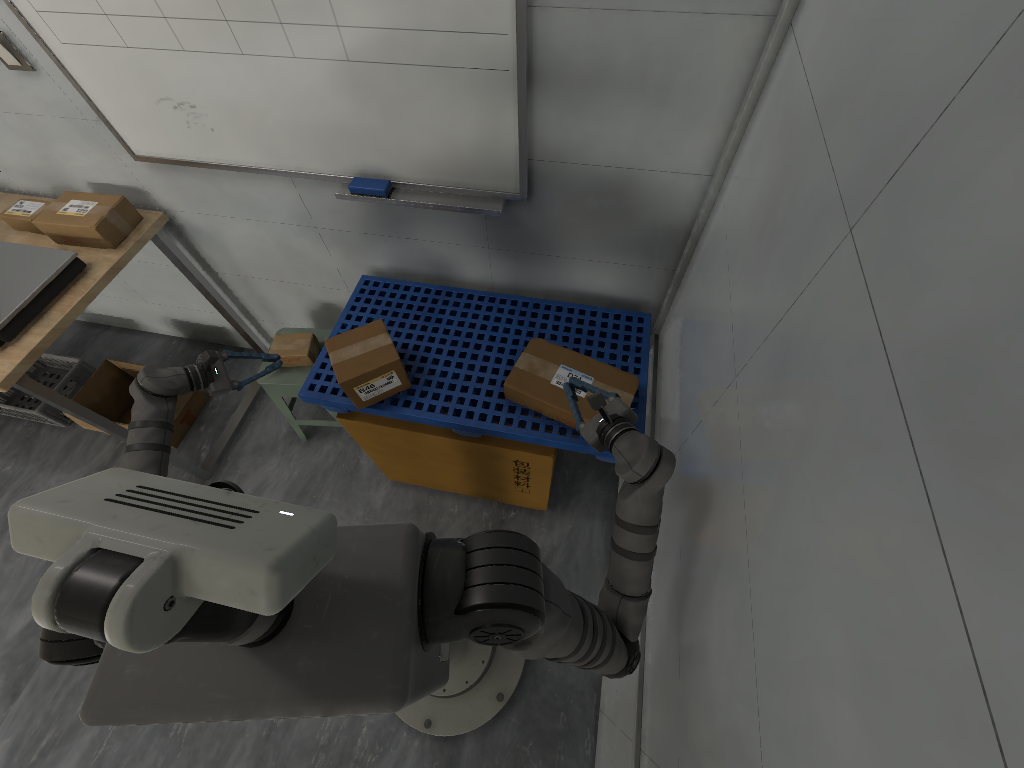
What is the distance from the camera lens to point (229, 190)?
52.95 inches

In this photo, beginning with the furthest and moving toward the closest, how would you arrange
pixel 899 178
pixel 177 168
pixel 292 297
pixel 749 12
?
1. pixel 292 297
2. pixel 177 168
3. pixel 749 12
4. pixel 899 178

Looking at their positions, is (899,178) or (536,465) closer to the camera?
(899,178)

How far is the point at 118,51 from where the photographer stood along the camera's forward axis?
102.5 cm

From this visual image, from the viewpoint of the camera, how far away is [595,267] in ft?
4.267

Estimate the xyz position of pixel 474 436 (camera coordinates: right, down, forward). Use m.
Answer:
(-0.112, 0.157, 1.276)

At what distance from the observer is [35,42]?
3.486ft

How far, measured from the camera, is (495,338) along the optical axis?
4.437ft

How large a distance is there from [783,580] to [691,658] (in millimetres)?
327

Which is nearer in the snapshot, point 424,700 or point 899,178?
point 899,178

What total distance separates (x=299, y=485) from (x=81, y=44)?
4.982 feet

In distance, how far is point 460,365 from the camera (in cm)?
131.0

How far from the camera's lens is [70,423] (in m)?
2.048

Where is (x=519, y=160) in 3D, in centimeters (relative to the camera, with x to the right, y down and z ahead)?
(1.8, -54.7, 104.2)

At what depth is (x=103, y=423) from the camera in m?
1.415

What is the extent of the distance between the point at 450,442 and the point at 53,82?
1.452 metres

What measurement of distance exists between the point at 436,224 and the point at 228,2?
24.55 inches

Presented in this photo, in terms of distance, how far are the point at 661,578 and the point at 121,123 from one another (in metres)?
1.866

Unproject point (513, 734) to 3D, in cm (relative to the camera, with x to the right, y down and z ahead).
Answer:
(0.5, 115.1, 139.9)

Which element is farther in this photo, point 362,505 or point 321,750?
point 362,505

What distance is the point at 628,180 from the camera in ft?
3.429

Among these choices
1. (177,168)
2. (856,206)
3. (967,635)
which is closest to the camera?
(967,635)

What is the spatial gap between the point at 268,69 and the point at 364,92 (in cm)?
22.9
